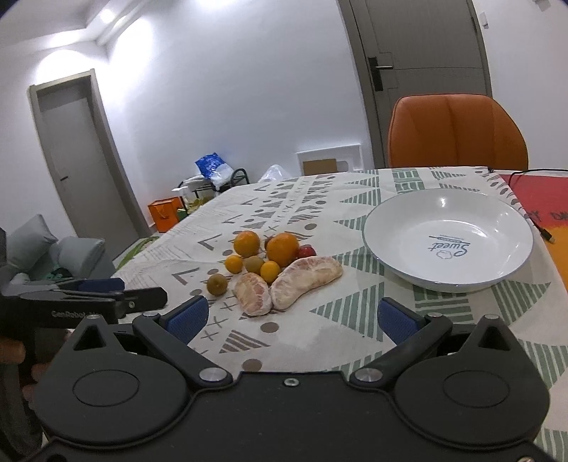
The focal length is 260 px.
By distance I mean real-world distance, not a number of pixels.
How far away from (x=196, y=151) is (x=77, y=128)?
55.75 inches

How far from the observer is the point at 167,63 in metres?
1.786

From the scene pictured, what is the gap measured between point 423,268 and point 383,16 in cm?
174.2

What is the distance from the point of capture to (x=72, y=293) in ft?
0.484

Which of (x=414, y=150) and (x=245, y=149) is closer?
(x=414, y=150)

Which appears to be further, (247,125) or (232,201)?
(247,125)

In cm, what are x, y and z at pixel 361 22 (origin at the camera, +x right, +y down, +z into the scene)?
(44.6, -135.5, 125.0)

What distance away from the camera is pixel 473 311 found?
199 millimetres

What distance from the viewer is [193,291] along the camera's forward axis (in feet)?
1.118

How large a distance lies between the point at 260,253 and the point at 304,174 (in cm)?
158.8

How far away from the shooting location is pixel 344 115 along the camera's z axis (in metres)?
1.643

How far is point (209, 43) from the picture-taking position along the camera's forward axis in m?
1.612

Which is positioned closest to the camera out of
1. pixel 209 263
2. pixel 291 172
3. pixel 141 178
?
pixel 209 263

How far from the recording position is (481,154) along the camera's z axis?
0.660 metres

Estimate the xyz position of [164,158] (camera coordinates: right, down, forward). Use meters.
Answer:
(-1.263, -0.751, 2.337)

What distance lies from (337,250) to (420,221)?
0.124 meters

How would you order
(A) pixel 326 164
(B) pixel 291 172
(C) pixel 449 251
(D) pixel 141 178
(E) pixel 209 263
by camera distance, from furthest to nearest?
(D) pixel 141 178
(B) pixel 291 172
(A) pixel 326 164
(E) pixel 209 263
(C) pixel 449 251

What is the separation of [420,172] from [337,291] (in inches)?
15.11

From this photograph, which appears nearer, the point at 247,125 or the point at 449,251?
the point at 449,251

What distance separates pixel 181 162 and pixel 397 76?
6.482ft

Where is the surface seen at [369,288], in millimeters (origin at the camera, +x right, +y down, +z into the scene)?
(81, 56, 268)

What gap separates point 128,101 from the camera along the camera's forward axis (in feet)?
6.933

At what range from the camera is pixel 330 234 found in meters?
0.379
